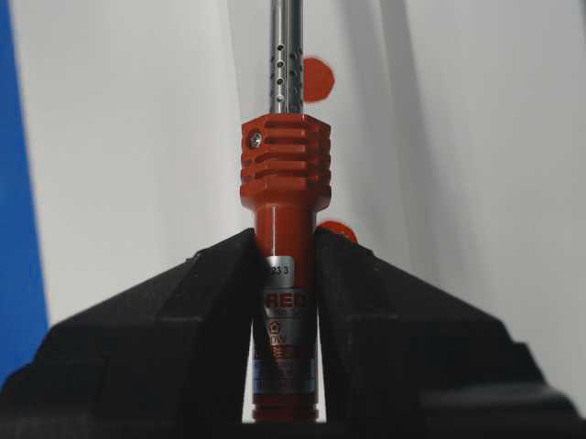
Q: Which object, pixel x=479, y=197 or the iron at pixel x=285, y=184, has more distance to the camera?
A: pixel x=479, y=197
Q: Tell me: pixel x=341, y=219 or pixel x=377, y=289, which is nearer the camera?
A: pixel x=377, y=289
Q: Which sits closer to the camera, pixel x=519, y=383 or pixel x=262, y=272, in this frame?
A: pixel x=519, y=383
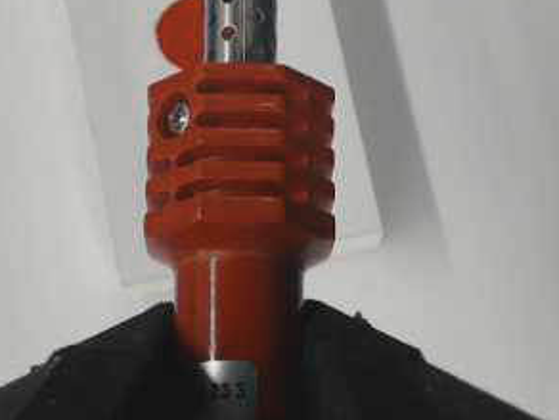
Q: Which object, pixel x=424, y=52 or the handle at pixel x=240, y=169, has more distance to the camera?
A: pixel x=424, y=52
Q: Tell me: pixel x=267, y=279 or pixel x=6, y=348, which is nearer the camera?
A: pixel x=267, y=279
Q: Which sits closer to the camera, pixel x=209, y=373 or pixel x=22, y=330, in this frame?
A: pixel x=209, y=373
